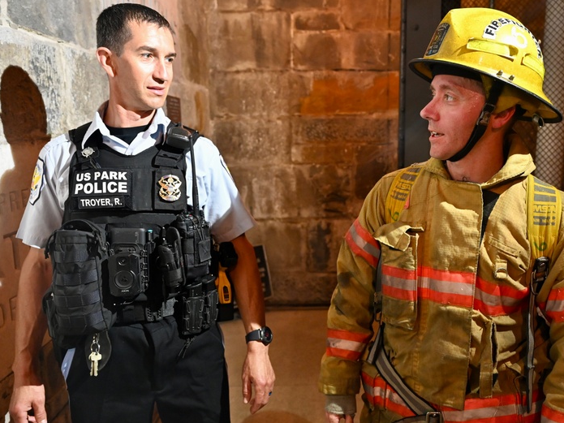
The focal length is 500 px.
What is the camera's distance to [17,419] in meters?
1.66

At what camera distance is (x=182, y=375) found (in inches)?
66.7

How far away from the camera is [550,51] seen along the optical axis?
8.12ft

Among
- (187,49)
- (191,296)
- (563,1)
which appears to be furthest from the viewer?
(187,49)

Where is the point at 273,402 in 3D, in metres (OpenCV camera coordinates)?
(-0.05, 1.23, 3.22)

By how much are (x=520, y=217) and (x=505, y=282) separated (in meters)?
0.19

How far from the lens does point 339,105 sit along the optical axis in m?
4.57

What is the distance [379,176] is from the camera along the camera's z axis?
461cm

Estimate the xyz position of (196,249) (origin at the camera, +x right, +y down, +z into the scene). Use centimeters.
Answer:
(-26, 12, 161)

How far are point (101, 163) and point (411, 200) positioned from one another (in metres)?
0.96

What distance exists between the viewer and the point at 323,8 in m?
4.46

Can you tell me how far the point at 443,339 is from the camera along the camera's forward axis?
1.36 metres

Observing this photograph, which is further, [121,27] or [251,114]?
[251,114]

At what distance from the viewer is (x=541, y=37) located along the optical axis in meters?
2.57

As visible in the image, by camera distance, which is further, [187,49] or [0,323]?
[187,49]

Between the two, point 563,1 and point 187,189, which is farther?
point 563,1

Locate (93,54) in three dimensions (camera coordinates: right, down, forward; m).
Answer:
(-0.85, -0.71, 2.41)

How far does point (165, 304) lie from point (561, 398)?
119 cm

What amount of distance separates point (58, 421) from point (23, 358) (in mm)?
598

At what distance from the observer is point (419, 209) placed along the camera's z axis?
1.47 meters

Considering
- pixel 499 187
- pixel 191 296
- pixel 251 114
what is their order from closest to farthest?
pixel 499 187 → pixel 191 296 → pixel 251 114

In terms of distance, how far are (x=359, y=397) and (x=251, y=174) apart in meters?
2.30

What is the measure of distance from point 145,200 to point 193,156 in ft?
0.68
